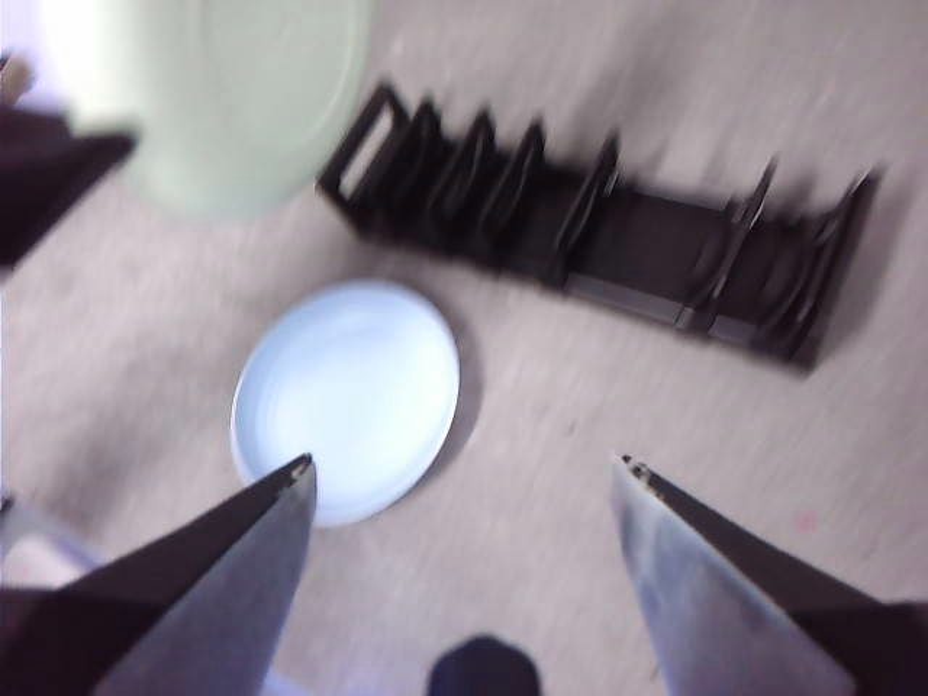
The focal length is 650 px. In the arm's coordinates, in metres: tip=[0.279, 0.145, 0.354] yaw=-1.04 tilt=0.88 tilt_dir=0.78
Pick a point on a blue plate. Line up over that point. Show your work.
Blue plate: pixel (350, 396)
Spot straight below the gripper: (617, 618)
Offset right in the picture ≈ -0.204 m
Offset up in the picture ≈ 0.173 m
Picture right, in the arm's axes = (cos(yaw), sin(yaw)) = (cos(-1.04), sin(-1.04)) = (0.506, -0.862)
Picture up, in the arm's axes = (-sin(yaw), cos(yaw)) = (0.862, 0.506)
Move = offset right × picture right + offset up × picture up = -0.204 × (0.506, -0.862) + 0.173 × (0.862, 0.506) = (0.046, 0.263) m
Goal = tip + move = (0.279, 0.145) + (0.046, 0.263) = (0.325, 0.408) m
Length of the move = √(0.046² + 0.263²) = 0.267 m
Already lined up (within 0.02 m)? 0.267 ≥ 0.02, so no
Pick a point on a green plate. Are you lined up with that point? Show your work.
Green plate: pixel (219, 87)
Spot straight below the gripper: (617, 618)
Offset right in the picture ≈ -0.152 m
Offset up in the picture ≈ 0.224 m
Picture right, in the arm's axes = (cos(yaw), sin(yaw)) = (cos(-1.04), sin(-1.04)) = (0.506, -0.862)
Picture up, in the arm's axes = (-sin(yaw), cos(yaw)) = (0.862, 0.506)
Move = offset right × picture right + offset up × picture up = -0.152 × (0.506, -0.862) + 0.224 × (0.862, 0.506) = (0.116, 0.244) m
Goal = tip + move = (0.279, 0.145) + (0.116, 0.244) = (0.395, 0.389) m
Length of the move = √(0.116² + 0.244²) = 0.270 m
Lined up (within 0.02 m)? 0.270 ≥ 0.02, so no
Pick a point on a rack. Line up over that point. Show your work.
Rack: pixel (609, 234)
Spot straight below the gripper: (617, 618)
Offset right in the picture ≈ 0.021 m
Offset up in the picture ≈ 0.285 m
Picture right, in the arm's axes = (cos(yaw), sin(yaw)) = (cos(-1.04), sin(-1.04)) = (0.506, -0.862)
Picture up, in the arm's axes = (-sin(yaw), cos(yaw)) = (0.862, 0.506)
Move = offset right × picture right + offset up × picture up = 0.021 × (0.506, -0.862) + 0.285 × (0.862, 0.506) = (0.256, 0.126) m
Goal = tip + move = (0.279, 0.145) + (0.256, 0.126) = (0.535, 0.271) m
Length of the move = √(0.256² + 0.126²) = 0.285 m
Already lined up (within 0.02 m)? 0.285 ≥ 0.02, so no
